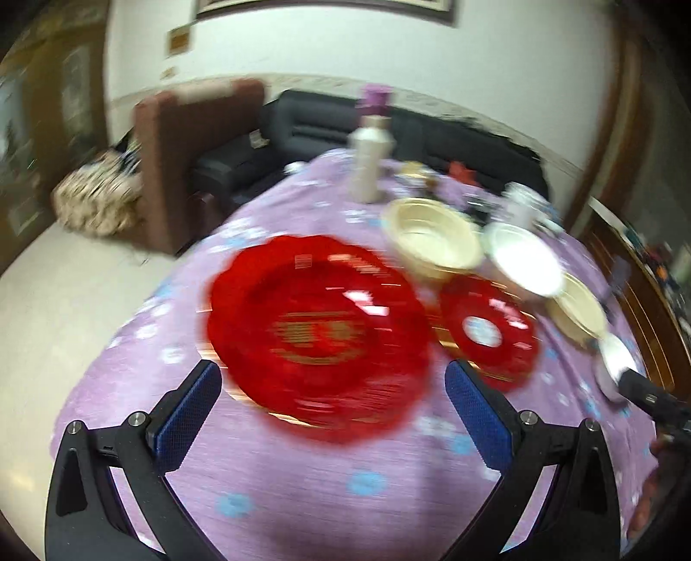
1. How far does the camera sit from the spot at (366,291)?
279 mm
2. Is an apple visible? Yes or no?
No
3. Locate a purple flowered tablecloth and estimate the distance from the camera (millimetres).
(302,483), 153 mm
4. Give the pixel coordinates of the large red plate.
(317,340)
